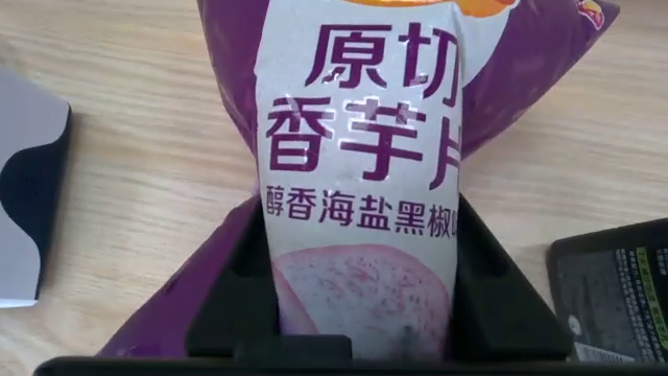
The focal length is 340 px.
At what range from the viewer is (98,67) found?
0.656 ft

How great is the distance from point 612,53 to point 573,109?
49 millimetres

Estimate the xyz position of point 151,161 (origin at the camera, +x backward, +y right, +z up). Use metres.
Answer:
(-0.183, -0.098, 0.014)

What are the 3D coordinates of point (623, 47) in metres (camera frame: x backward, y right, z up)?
(-0.204, 0.177, 0.085)

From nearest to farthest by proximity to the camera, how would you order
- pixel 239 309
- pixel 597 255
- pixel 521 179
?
1. pixel 239 309
2. pixel 597 255
3. pixel 521 179

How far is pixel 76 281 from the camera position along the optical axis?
0.536 feet

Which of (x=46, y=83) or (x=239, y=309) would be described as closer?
(x=239, y=309)

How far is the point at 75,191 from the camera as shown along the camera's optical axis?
0.590 feet

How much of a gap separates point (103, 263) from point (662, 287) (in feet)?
0.737

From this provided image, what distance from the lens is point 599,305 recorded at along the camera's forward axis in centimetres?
13.0

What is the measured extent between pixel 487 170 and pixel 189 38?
189 mm

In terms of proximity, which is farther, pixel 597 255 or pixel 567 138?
pixel 567 138

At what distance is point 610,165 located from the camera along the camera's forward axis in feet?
0.601

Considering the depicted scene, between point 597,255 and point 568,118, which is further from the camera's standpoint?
point 568,118

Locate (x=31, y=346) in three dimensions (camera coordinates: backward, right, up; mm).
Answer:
(-154, -137, -73)

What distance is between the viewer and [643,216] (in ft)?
0.575

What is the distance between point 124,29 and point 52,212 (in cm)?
11.6

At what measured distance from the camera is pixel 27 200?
159 mm

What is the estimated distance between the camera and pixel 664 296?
0.105 metres

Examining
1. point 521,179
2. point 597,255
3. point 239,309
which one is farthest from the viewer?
point 521,179

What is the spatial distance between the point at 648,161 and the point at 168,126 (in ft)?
0.869

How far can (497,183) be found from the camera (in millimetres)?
180
